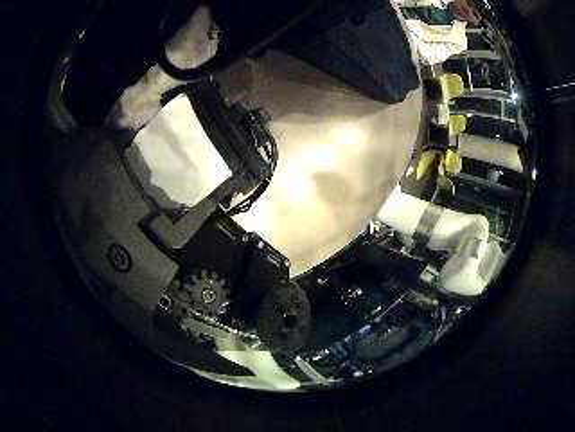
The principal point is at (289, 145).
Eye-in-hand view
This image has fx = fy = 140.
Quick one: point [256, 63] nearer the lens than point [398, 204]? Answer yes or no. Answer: Yes.
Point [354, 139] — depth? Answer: 6.2 inches.
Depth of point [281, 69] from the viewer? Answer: 4.6 inches.
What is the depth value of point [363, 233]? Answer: 11.9 inches.
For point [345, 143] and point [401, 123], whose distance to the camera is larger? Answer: Point [401, 123].
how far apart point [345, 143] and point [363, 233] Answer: 12.4 inches.
